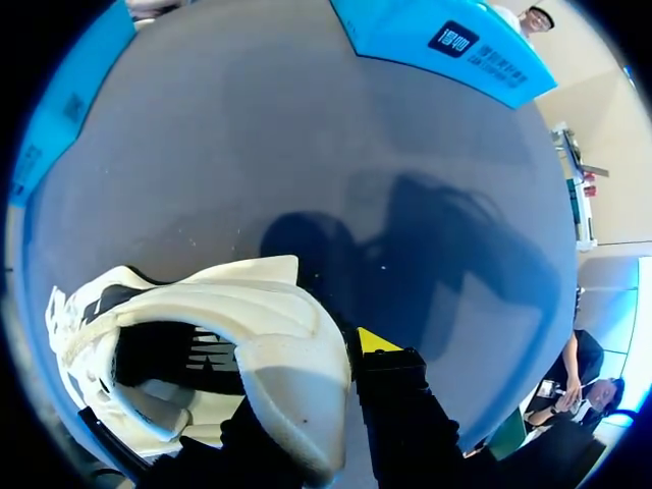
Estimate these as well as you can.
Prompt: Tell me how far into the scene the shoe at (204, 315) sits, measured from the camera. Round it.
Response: 0.07 m

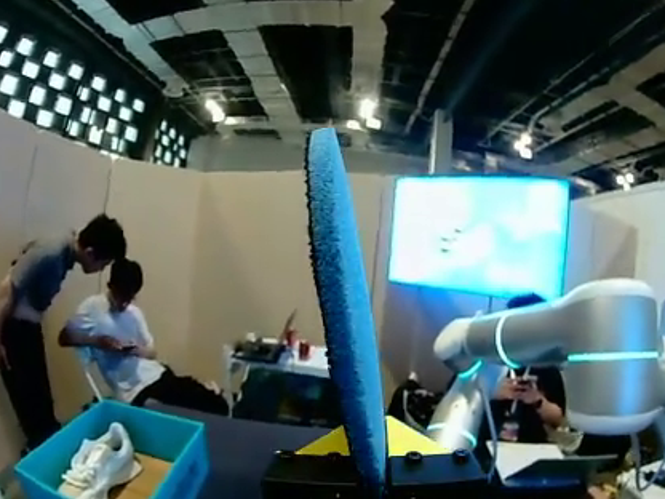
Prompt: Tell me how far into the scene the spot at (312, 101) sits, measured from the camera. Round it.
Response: 6.54 m

